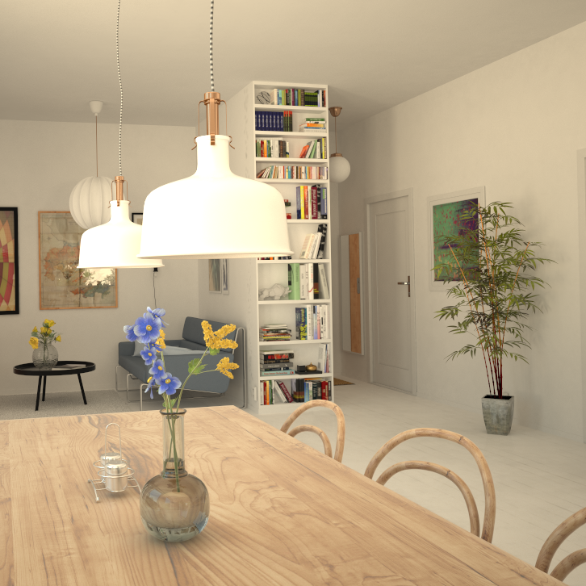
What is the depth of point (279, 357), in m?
6.349
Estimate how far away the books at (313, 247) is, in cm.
645.8
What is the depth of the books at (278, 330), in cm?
638.0
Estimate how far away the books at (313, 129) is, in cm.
649.8
